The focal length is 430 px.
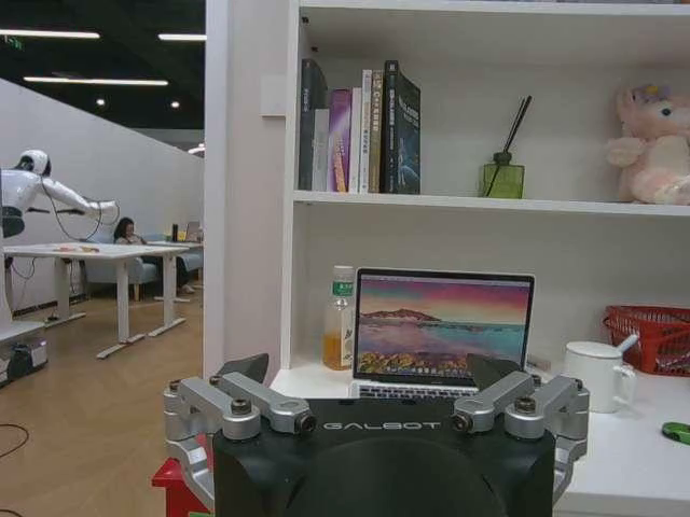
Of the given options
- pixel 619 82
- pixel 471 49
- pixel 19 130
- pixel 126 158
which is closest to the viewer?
pixel 471 49

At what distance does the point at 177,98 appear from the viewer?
4.73 m

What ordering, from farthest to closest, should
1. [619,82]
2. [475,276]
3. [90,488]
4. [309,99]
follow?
[90,488] > [619,82] > [309,99] > [475,276]

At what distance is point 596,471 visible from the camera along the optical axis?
51.0 cm

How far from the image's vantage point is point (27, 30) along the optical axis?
5026mm

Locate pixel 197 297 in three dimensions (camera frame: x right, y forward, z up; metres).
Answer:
(-1.252, 3.549, -0.267)

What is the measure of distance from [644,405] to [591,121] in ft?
2.04

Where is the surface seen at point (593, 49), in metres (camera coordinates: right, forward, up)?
(0.498, 0.855, 0.441)

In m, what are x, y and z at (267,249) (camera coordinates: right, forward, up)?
(-0.194, 1.036, 0.040)

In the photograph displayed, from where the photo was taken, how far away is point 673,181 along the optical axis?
778 millimetres

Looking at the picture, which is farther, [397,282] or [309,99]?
[309,99]

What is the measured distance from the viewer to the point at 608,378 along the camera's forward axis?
66.5 centimetres

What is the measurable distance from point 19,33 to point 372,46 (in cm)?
641.6

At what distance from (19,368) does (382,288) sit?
273.9cm

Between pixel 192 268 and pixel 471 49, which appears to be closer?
pixel 471 49

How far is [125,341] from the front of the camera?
320.1cm

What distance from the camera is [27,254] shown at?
298.7 cm

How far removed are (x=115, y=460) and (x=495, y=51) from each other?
1994mm

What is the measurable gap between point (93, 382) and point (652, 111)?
2888 mm

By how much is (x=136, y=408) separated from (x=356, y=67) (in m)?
2.07

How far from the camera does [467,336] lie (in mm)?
719

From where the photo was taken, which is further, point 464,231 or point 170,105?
point 170,105

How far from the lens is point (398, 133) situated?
818 millimetres
